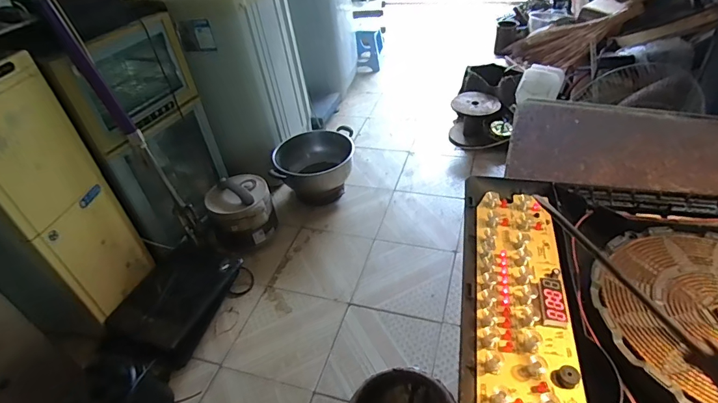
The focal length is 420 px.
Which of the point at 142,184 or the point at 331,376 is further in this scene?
the point at 142,184

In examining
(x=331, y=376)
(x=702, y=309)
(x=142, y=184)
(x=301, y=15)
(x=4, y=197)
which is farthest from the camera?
(x=301, y=15)

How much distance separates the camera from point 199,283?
1.40 metres

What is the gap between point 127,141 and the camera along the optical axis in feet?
4.24

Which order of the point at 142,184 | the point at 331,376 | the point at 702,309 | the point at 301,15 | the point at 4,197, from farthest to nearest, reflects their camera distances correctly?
the point at 301,15 → the point at 142,184 → the point at 331,376 → the point at 4,197 → the point at 702,309

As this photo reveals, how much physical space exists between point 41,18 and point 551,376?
1.30m

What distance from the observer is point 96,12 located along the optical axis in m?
1.17

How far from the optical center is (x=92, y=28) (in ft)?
3.85

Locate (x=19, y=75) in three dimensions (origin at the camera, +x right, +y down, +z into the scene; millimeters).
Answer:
(-830, -307, 1019)

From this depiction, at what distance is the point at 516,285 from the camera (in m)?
0.35

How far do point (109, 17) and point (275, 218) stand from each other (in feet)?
2.71

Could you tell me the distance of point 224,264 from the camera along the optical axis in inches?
55.05

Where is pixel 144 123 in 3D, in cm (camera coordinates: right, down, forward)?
(-68.0, -24.6, 132.0)

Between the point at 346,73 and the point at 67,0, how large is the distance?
1685 millimetres

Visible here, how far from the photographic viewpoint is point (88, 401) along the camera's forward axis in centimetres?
96.3

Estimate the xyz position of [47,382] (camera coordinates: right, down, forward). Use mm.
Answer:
(-762, 444, 1021)

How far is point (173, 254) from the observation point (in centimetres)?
145.9

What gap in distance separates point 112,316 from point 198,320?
0.26 metres

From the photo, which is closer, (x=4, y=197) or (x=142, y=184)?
(x=4, y=197)

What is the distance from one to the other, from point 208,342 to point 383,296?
0.57m

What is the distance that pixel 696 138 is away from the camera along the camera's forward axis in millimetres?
537

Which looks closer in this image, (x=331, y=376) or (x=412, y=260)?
(x=331, y=376)

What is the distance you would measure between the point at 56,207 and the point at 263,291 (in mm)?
644
